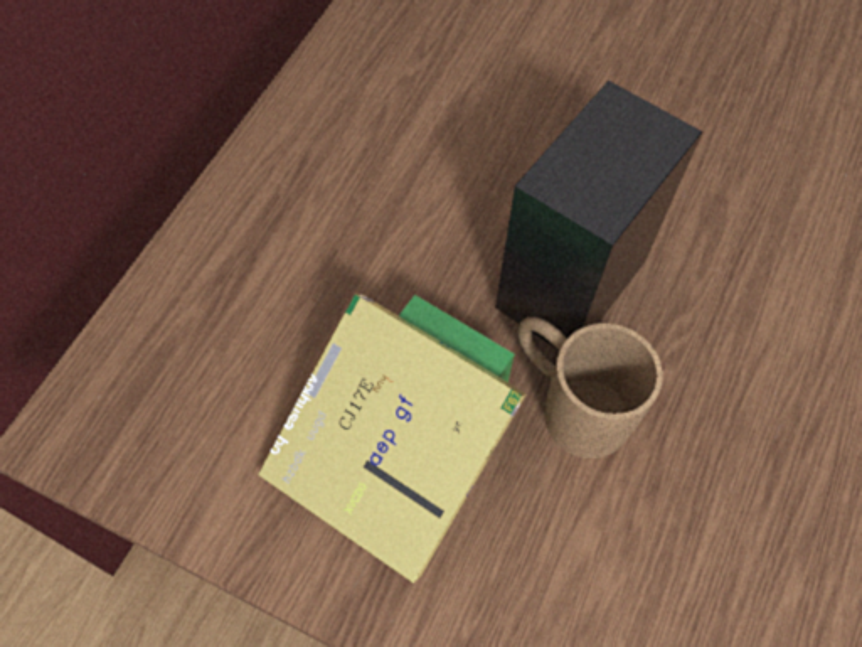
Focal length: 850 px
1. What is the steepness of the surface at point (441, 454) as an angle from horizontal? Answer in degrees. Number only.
32
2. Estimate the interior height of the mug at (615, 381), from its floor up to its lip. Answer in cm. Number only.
8.6
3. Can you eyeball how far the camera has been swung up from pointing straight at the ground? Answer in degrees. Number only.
27
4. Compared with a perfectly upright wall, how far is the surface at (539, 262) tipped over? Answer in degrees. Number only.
0
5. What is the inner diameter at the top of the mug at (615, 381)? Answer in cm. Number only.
6.5
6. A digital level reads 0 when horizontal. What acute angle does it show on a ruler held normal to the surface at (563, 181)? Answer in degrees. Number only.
90
